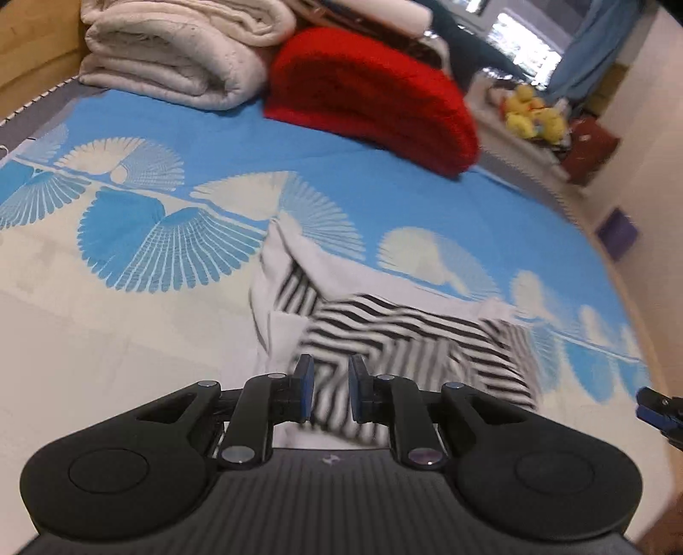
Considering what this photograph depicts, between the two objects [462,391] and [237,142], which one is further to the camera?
[237,142]

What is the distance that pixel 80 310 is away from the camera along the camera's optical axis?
0.26m

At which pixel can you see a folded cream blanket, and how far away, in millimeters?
[170, 56], 516 millimeters

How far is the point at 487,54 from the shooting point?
0.64 metres

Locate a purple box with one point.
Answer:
[616,232]

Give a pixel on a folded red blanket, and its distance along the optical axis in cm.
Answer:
(376, 94), 60.9 cm

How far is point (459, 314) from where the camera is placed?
1.516 ft

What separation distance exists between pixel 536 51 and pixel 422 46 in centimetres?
165.0

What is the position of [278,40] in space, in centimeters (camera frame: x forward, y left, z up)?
(56.2, 12.9, 56.5)

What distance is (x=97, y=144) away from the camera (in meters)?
0.42

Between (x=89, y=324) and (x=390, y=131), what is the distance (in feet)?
2.38

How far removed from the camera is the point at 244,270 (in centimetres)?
37.7

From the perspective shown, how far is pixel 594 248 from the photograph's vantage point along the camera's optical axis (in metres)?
1.02

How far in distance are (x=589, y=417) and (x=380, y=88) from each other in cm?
81.1

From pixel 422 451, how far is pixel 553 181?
5.463 feet

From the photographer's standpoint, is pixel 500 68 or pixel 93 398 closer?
pixel 93 398

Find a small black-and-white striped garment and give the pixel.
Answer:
(406, 333)

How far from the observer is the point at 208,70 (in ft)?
1.77

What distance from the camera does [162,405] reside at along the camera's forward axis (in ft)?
0.25

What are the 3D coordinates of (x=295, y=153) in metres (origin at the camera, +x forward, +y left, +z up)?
(0.592, 0.078, 0.264)

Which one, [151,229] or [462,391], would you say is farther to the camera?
[151,229]

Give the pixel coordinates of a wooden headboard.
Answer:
(33,38)
